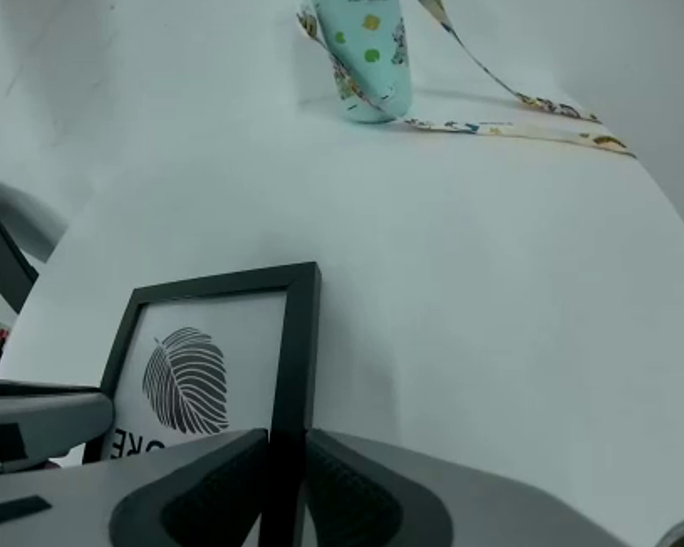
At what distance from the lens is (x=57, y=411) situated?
0.206 feet

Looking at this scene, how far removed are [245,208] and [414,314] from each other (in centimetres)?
16.4

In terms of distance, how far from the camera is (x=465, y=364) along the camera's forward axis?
11.5 cm

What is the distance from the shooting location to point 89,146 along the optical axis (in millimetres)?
332

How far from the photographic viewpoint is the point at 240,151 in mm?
283

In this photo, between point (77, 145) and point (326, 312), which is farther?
point (77, 145)

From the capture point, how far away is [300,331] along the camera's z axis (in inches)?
4.80

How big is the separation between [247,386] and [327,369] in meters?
0.042

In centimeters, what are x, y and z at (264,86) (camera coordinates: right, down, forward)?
(-9.8, -27.3, 31.5)

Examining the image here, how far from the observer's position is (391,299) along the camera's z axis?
0.140m

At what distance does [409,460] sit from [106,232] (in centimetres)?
42.9

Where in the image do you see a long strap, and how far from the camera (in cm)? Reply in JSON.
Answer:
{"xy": [450, 128], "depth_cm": 22.6}

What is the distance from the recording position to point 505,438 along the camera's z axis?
0.093 m

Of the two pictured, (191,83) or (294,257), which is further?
(191,83)

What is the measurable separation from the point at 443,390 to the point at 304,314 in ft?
0.251

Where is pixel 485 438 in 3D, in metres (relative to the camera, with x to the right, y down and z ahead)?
(0.067, 0.070, 0.095)

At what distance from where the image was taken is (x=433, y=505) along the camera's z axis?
4.9cm

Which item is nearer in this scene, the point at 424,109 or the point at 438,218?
the point at 438,218
